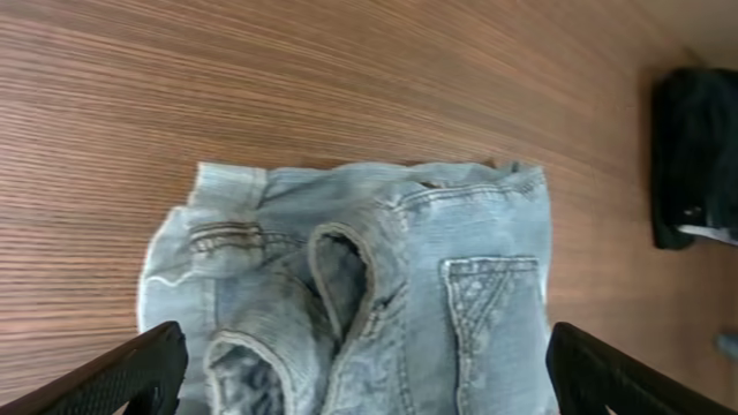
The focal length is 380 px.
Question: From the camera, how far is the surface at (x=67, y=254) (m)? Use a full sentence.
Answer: The z-distance from the camera to the surface at (x=67, y=254) is 0.165 m.

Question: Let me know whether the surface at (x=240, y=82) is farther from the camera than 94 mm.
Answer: Yes.

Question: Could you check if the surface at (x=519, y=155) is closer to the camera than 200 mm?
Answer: No.

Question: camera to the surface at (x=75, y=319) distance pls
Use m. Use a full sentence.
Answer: The surface at (x=75, y=319) has a depth from the camera of 0.166 m.

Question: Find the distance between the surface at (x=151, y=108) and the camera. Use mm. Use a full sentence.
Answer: The camera sees the surface at (x=151, y=108) at a depth of 183 mm.

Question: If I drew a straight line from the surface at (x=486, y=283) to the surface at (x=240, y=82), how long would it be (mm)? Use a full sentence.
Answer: The distance from the surface at (x=486, y=283) to the surface at (x=240, y=82) is 185 mm.

